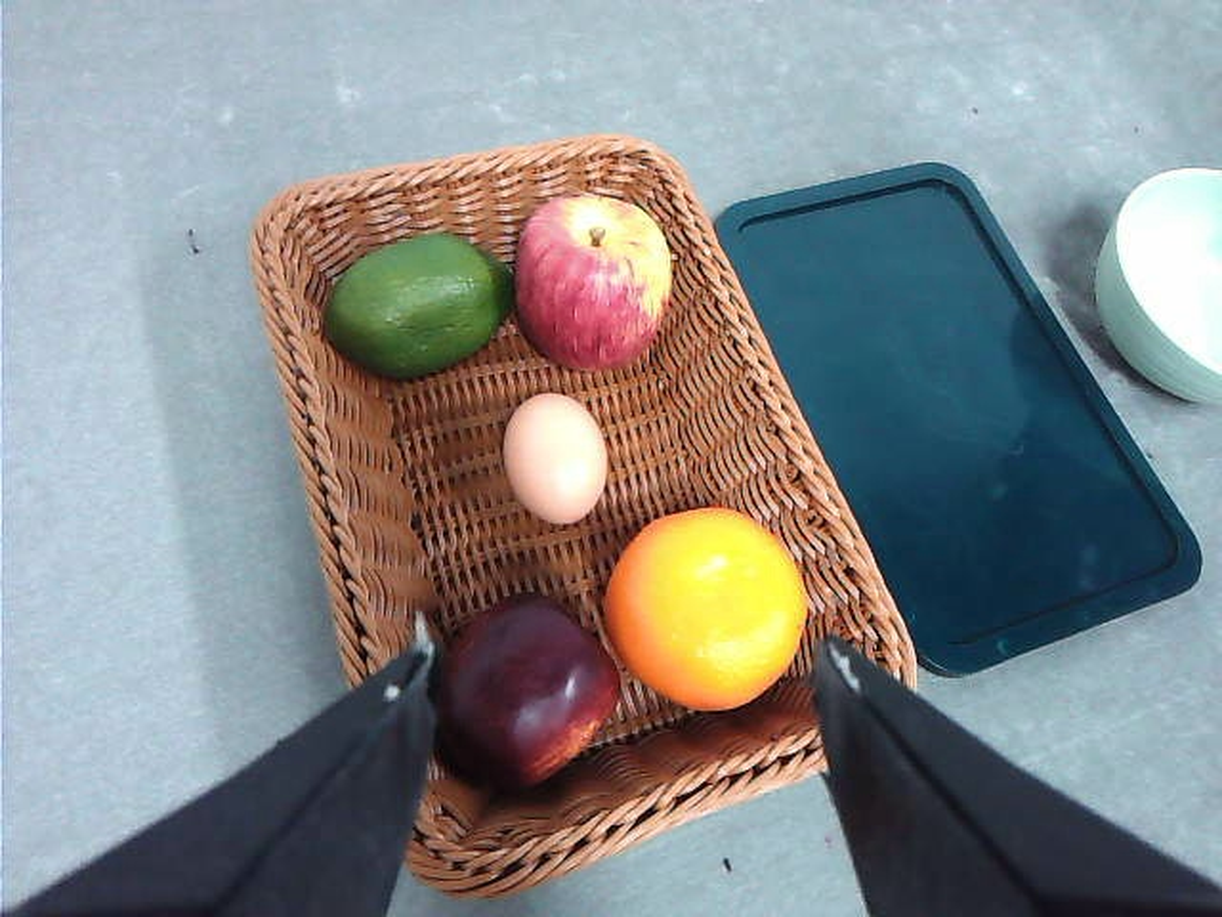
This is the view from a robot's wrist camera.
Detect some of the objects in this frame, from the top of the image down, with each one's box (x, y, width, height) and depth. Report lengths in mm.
1. brown wicker basket: [252, 136, 663, 760]; 379 mm
2. dark teal tray: [716, 164, 485, 510]; 427 mm
3. white bowl: [1096, 168, 126, 235]; 511 mm
4. red apple: [516, 195, 156, 174]; 362 mm
5. green avocado: [323, 233, 191, 147]; 367 mm
6. brown egg: [502, 394, 105, 129]; 358 mm
7. orange fruit: [605, 508, 201, 203]; 316 mm
8. red apple: [437, 594, 184, 195]; 296 mm

